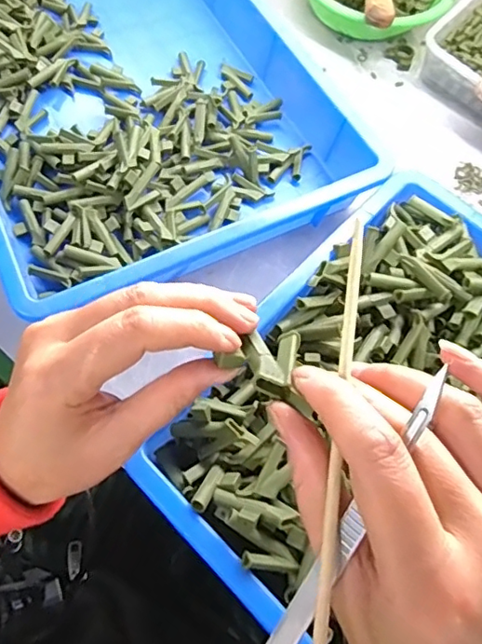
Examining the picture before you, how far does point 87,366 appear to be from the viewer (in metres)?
0.212

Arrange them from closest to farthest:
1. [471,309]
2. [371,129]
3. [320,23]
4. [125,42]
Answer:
[471,309] < [371,129] < [125,42] < [320,23]

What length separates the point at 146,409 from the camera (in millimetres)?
239

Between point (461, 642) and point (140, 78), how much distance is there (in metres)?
0.591

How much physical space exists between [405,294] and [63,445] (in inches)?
12.10

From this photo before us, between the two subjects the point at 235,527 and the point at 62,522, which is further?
the point at 62,522

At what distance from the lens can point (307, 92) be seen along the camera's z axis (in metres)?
0.569

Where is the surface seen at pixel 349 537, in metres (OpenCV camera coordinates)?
(0.037, 0.075, 0.212)

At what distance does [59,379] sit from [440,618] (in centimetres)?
14.9

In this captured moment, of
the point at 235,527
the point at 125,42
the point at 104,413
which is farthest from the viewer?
the point at 125,42

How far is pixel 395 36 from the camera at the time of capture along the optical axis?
2.236 feet

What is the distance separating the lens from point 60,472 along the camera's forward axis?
0.789 feet

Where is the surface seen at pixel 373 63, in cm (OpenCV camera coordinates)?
(16.4, -33.1, 67.3)

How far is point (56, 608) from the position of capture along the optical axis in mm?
457

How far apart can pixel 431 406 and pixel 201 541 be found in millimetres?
229

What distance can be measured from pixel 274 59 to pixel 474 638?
0.565m

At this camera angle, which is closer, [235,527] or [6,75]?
[235,527]

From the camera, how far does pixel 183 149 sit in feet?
1.830

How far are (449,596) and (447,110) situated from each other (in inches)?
24.83

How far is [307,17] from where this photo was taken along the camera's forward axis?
2.309 ft

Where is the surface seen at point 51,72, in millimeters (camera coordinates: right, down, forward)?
(-219, -289, 569)

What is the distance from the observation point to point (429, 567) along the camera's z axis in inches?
7.11
